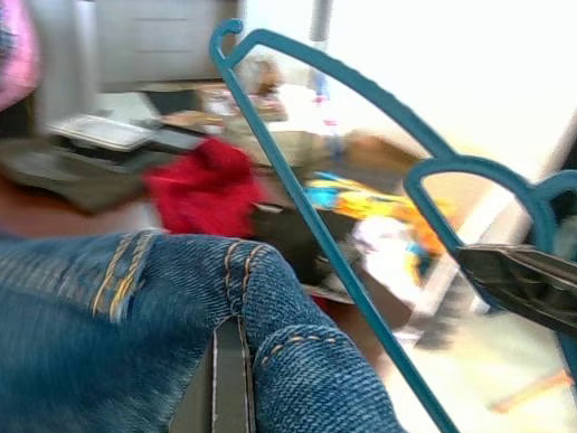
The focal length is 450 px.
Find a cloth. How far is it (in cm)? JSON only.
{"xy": [206, 193], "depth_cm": 60.5}
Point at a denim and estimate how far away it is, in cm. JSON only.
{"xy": [32, 364], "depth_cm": 14.4}
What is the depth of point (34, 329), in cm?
14.5
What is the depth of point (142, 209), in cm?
62.1
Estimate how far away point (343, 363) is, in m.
0.080
